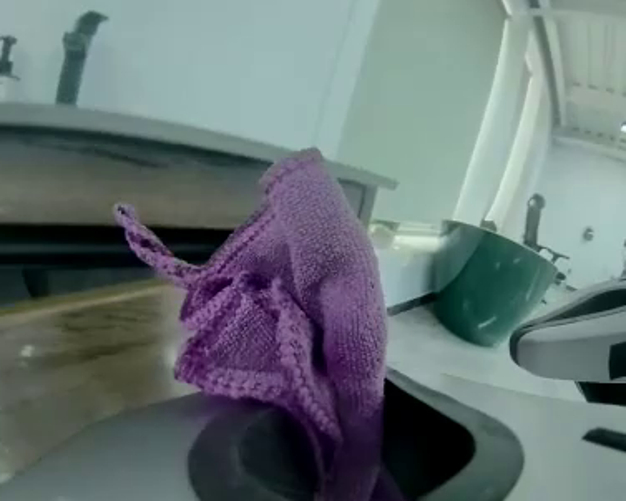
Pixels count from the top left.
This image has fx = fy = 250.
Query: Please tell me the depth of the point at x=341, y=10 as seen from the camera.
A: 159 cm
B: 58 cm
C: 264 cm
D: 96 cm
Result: B
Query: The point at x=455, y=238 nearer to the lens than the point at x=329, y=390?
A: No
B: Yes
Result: A
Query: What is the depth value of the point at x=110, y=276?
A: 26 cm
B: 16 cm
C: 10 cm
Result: B
